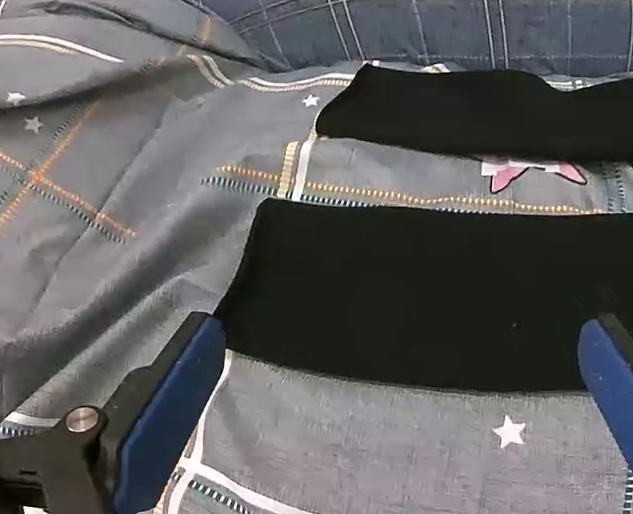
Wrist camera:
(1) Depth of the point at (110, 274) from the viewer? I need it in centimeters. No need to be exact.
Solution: ~28 cm.
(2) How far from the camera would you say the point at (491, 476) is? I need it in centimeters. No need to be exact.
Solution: ~20 cm.
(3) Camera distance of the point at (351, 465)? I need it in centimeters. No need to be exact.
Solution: ~22 cm.
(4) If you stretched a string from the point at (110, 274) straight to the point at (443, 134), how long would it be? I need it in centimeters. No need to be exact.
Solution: ~25 cm.
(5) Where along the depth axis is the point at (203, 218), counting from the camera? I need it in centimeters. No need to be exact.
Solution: ~32 cm.
